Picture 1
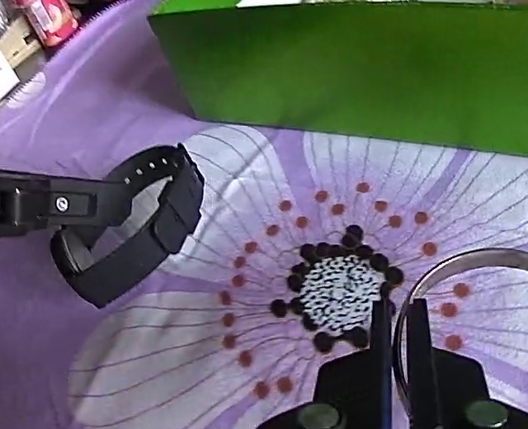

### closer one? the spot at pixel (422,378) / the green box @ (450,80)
the spot at pixel (422,378)

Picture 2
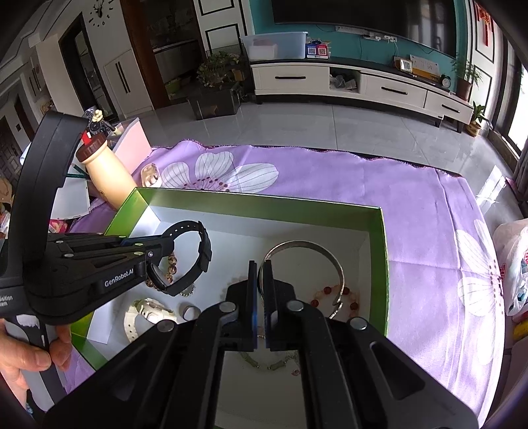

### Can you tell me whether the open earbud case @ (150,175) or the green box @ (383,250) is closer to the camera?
the green box

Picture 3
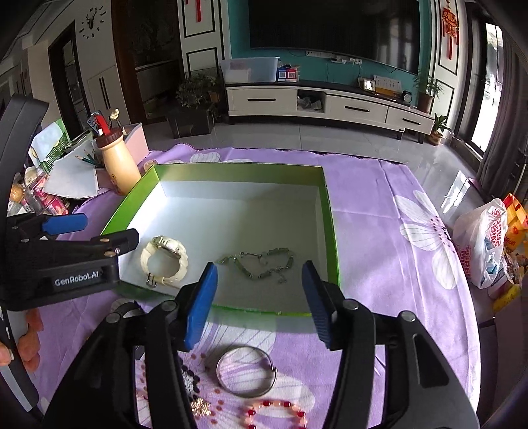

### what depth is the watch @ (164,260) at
around 25 centimetres

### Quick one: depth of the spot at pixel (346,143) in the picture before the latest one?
around 109 centimetres

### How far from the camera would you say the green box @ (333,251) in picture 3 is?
around 18 centimetres

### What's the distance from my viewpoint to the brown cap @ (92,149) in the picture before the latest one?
around 22 centimetres

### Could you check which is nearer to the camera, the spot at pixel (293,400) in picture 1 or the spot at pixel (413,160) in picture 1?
the spot at pixel (293,400) in picture 1

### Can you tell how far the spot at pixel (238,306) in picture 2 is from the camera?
around 8 centimetres

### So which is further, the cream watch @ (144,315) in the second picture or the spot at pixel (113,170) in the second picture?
the spot at pixel (113,170) in the second picture

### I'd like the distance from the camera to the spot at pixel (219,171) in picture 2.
around 33 centimetres

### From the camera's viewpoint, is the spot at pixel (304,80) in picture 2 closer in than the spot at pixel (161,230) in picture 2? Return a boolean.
false

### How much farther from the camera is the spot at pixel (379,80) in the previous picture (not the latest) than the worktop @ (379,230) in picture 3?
81 centimetres

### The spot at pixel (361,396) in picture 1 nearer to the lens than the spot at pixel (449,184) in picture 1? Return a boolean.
true

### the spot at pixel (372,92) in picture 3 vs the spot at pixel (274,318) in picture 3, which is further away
the spot at pixel (372,92) in picture 3

